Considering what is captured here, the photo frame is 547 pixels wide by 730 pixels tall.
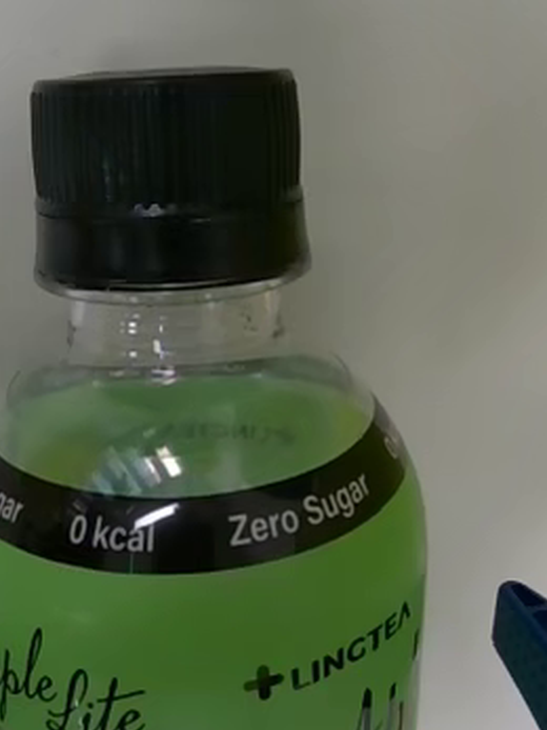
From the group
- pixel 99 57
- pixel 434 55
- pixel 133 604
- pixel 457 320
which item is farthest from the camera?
pixel 457 320

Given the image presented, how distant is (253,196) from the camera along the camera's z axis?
0.283ft

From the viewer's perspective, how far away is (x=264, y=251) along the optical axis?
0.088 metres

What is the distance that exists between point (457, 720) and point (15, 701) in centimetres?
14.2

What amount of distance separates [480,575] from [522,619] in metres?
0.049

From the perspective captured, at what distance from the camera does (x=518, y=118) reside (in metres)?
0.153

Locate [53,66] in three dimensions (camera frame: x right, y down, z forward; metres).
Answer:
(-0.031, -0.043, 0.116)

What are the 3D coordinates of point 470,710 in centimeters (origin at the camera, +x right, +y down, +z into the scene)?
(4.7, 8.3, 20.1)

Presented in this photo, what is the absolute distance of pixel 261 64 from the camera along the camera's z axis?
12.9 centimetres

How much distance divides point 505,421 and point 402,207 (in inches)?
2.12

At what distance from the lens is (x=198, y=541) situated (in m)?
0.082

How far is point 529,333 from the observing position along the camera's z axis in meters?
0.170

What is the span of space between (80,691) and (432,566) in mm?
111

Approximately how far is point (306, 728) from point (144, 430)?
0.037 metres

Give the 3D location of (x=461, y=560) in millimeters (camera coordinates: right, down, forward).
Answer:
(41, 43, 183)

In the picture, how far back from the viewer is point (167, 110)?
0.082 m

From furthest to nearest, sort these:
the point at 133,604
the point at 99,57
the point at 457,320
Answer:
the point at 457,320, the point at 99,57, the point at 133,604

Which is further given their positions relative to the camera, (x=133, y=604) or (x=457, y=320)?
(x=457, y=320)

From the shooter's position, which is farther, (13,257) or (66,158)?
(13,257)

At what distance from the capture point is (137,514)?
8.2 centimetres

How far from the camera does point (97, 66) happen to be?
4.67 inches

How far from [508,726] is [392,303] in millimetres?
121
